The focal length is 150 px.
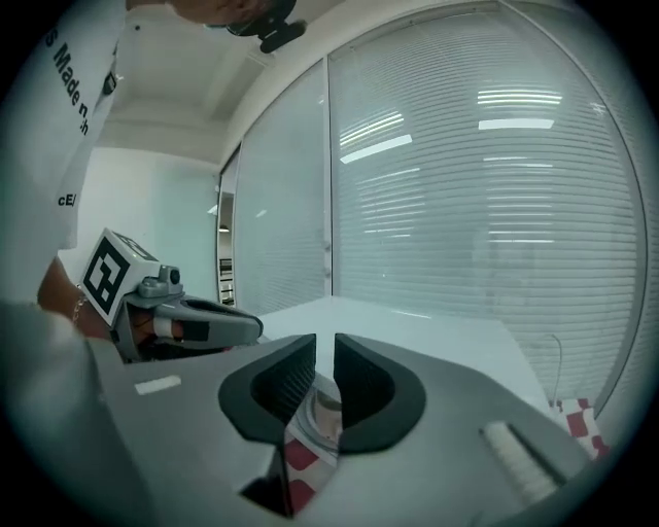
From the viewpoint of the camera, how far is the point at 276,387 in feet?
0.205

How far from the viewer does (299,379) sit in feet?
0.264

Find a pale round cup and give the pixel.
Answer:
[324,407]

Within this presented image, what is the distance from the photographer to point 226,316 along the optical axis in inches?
4.76

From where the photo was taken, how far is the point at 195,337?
0.096 meters

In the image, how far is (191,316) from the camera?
9.5 cm

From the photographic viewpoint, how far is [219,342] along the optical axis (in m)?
0.109

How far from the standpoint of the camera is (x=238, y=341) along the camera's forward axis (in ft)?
0.394
